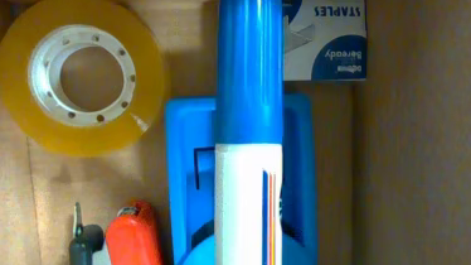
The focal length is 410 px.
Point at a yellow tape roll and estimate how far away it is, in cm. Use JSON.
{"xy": [73, 23], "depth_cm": 13.7}
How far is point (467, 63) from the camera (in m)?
0.090
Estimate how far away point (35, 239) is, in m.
0.161
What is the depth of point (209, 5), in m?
0.154
